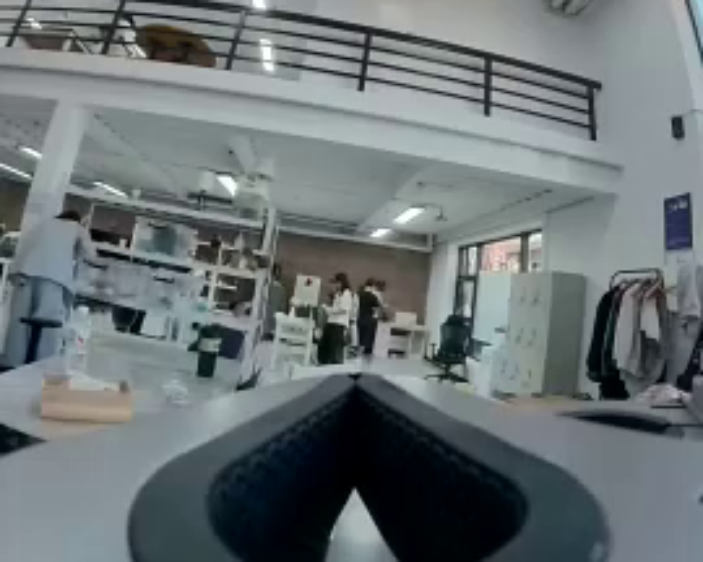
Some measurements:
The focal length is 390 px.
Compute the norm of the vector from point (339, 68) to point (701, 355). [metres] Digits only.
3.73
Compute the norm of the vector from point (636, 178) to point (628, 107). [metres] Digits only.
0.74
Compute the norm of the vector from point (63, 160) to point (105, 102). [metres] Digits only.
0.63
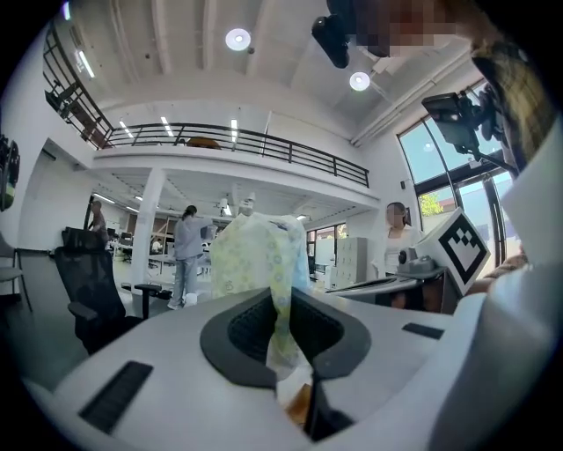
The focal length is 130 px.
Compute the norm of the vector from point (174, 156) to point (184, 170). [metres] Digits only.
0.39
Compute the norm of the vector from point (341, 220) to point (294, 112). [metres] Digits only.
3.93
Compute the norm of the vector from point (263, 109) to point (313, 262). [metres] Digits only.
6.18
